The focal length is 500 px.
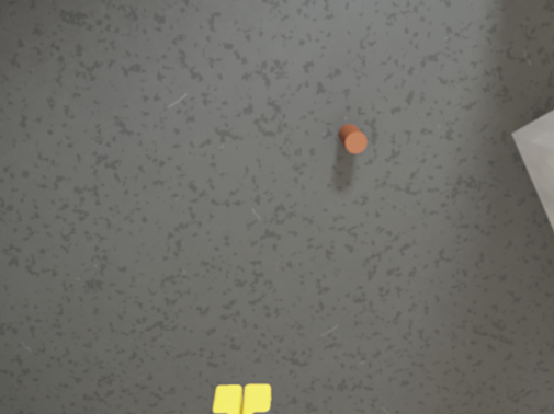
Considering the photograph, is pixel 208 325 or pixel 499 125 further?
pixel 208 325

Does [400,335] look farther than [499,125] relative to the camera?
Yes

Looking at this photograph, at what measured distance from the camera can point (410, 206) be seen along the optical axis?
1.335 ft

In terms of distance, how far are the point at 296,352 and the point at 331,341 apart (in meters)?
0.033

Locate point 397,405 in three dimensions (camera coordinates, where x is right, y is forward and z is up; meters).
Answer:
(0.114, 0.475, -0.188)

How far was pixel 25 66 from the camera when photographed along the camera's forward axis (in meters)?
0.358

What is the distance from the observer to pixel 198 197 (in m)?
0.397

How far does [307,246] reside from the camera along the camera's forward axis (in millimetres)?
415

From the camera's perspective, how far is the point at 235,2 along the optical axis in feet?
1.148

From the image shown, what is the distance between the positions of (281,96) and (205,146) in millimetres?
68

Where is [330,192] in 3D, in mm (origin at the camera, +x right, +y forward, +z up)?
(43, 400, 12)

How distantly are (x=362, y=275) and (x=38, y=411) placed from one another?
1.047 feet

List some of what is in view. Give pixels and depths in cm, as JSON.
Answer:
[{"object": "cap", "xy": [352, 138], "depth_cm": 35.4}]

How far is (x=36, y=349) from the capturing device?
0.438m

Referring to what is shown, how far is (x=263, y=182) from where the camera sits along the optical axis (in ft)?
1.295

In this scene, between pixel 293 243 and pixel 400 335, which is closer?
pixel 293 243

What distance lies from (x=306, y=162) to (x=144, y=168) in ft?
0.411

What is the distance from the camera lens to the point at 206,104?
1.223 feet
